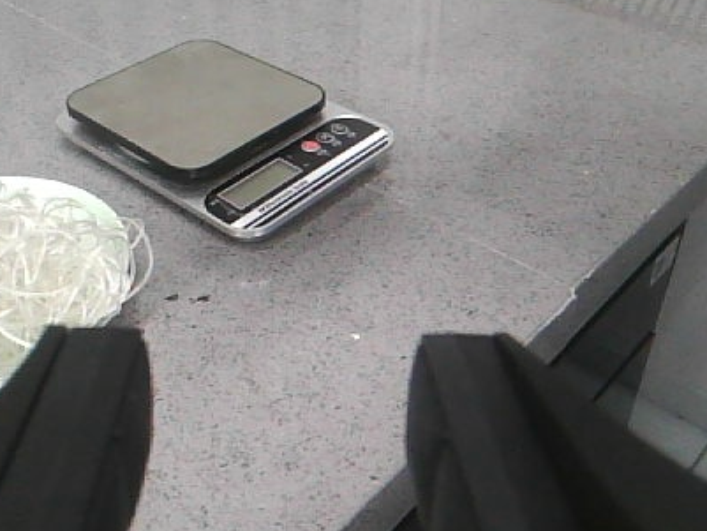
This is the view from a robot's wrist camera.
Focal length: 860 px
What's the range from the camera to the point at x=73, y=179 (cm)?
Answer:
Roughly 56.2 cm.
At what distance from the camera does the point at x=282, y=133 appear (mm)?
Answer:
Looks like 556 mm.
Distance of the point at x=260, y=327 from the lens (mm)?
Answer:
Approximately 460 mm.
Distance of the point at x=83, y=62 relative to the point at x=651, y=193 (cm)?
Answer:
About 44.8 cm.
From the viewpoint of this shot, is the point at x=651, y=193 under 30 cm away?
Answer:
no
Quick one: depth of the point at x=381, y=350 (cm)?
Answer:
It's 45.0 cm away.
